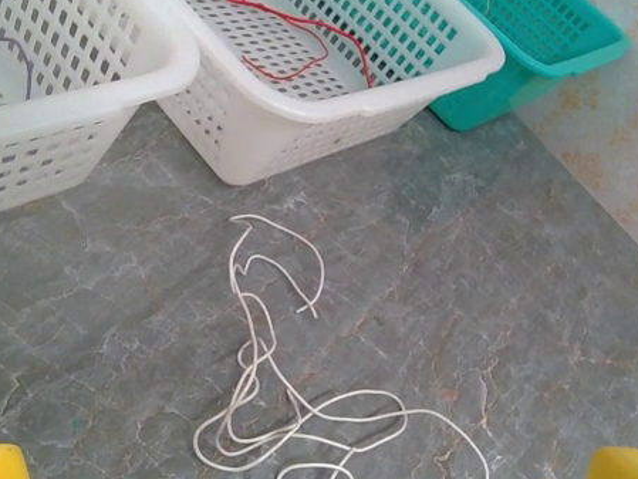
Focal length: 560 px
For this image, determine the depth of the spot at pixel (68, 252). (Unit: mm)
roughly 292 millimeters
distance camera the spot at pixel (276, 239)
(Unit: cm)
roughly 36.2 centimeters
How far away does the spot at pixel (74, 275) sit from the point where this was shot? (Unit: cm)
roughly 28.5 centimeters
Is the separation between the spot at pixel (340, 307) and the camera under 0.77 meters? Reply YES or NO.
YES
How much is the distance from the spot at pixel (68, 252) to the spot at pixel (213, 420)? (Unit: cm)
roughly 11.9 centimeters
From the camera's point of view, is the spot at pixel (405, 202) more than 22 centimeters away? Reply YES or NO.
YES
